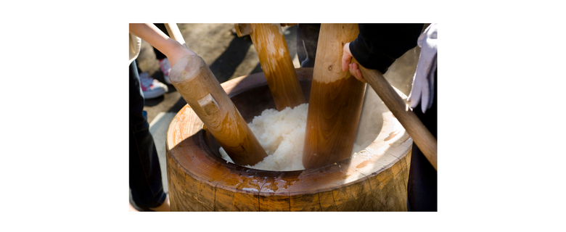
Operator: Depth check: which is nearer the camera, the wooden pestle located at (331, 100) or the person in black clothing located at (381, 59)?
Robot: person in black clothing
Operator: Edge to edge, how wide is the wooden pestle located at (331, 100)? In cm, please.
Robot: 13.7
Operator: How much is the distance from the wooden mortar located at (286, 188) to the person in black clothing located at (381, 59)? In cm, please.
Robot: 35.4
Operator: Give the true size of the wooden mortar along its longest axis. In cm, please.
Robot: 56.2
